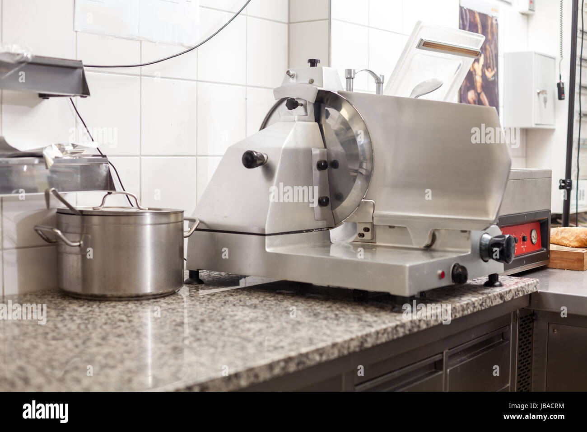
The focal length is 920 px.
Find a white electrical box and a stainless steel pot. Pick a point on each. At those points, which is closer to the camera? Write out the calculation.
White electrical box: pixel (529, 90), depth ~ 314.4 cm
Stainless steel pot: pixel (118, 249), depth ~ 171.9 cm
Compare the depths: 171.9 < 314.4
Answer: stainless steel pot
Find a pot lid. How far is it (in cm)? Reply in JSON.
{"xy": [118, 211], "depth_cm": 172.9}
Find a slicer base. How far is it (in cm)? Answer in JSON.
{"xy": [333, 260], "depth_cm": 171.7}
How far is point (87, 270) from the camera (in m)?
1.732
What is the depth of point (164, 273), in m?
1.765
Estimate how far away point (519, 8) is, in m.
3.244
